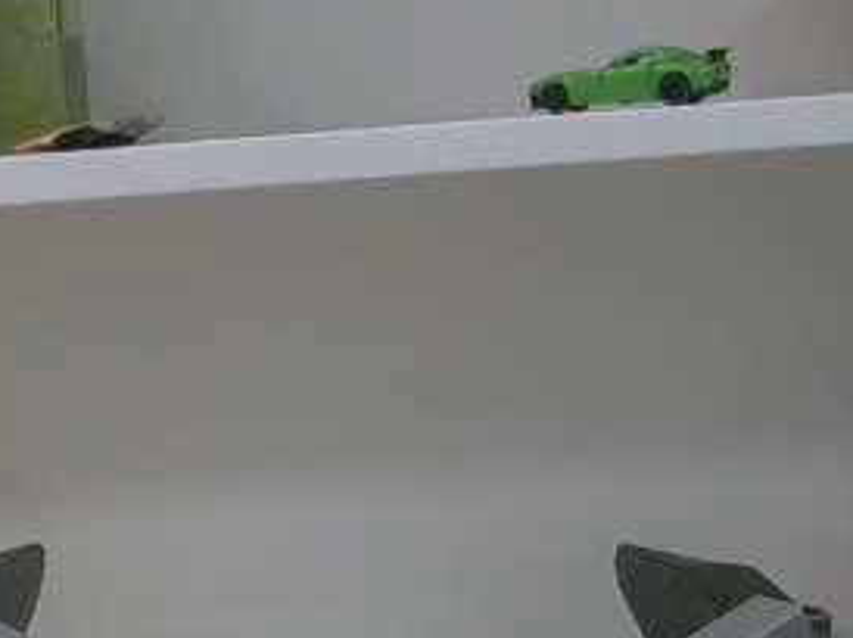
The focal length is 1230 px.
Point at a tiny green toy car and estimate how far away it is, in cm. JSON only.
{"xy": [655, 76], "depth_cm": 49.3}
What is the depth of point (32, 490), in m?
0.72
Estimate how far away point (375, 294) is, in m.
0.70
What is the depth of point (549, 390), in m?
0.71
